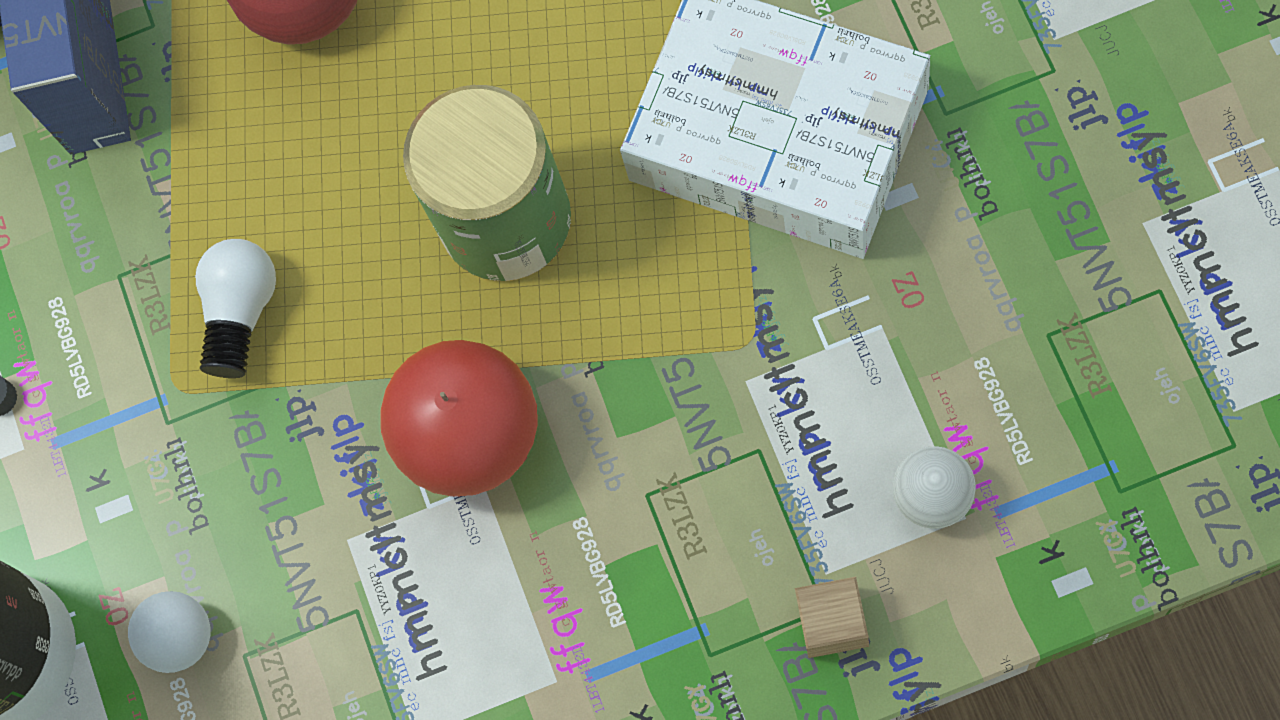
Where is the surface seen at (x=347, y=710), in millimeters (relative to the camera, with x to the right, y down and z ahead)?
(-155, 185, 1221)

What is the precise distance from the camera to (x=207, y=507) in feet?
4.133

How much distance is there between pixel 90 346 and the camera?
50.90 inches

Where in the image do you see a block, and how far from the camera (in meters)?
(832,617), 1.176 meters

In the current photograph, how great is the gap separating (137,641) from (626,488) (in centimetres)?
26.9

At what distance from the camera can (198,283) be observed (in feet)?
4.135

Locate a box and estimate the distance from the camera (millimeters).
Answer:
[777, 119], 1237 millimeters

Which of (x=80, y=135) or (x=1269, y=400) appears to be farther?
(x=80, y=135)

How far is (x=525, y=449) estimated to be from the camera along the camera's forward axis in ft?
3.959

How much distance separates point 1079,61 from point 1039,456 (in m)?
0.227

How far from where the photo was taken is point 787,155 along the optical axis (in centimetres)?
123.0

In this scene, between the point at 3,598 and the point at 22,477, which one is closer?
the point at 3,598

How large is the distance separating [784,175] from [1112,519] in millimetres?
250

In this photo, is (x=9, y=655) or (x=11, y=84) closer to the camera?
(x=9, y=655)

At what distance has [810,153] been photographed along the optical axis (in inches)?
48.40

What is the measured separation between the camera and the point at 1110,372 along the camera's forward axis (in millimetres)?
1230

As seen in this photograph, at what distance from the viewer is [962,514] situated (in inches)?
46.89

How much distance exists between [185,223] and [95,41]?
113 millimetres

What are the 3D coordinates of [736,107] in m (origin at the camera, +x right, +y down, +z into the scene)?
(0.052, -0.136, 1.241)
